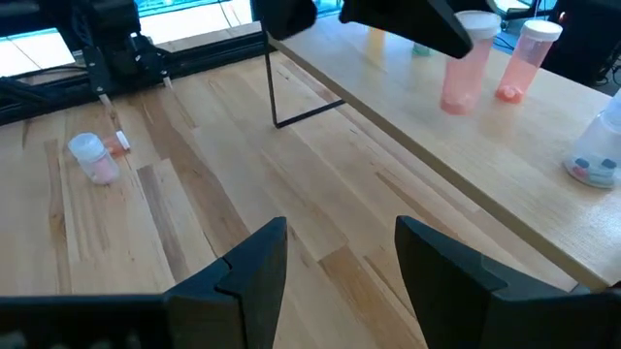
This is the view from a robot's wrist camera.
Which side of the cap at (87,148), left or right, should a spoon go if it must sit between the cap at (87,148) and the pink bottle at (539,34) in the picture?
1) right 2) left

1)

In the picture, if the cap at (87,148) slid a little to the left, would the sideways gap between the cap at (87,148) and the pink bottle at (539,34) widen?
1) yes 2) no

1)

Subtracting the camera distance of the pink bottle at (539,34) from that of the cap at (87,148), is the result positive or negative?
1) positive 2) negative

1)

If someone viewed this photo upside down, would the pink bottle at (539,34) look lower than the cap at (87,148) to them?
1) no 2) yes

2)

